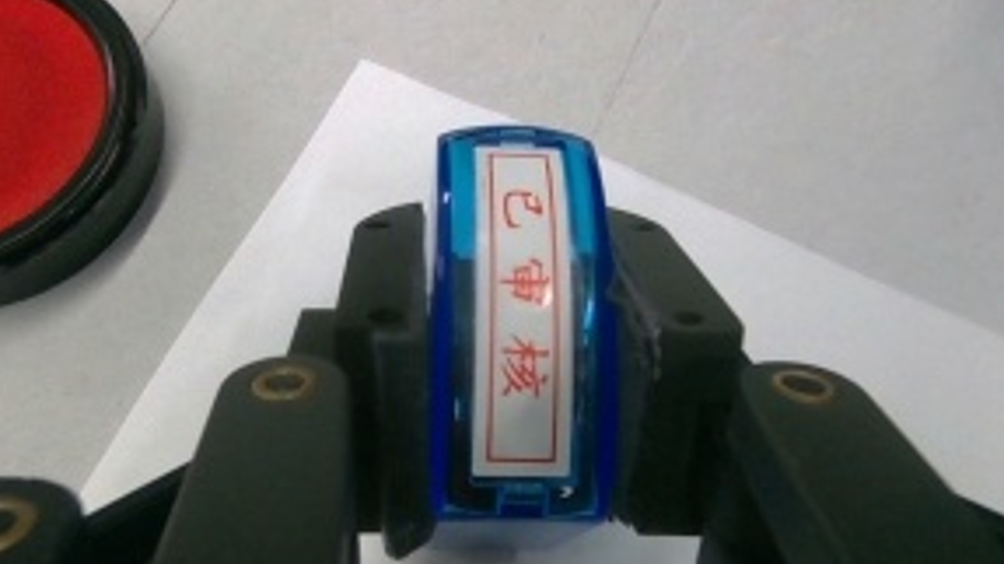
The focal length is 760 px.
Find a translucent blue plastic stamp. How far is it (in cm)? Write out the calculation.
Position in the image: (519, 282)
Opposite edges: (524, 127), (524, 516)
Apparent size = 516 - 127 = 389 px
True size ≈ 5.2 cm
Depth = focal length * true size / apparent size = 760 * 5.2 / 389 = 10.2 cm
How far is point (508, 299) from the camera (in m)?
0.095
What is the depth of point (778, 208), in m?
0.144
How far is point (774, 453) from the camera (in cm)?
6.9
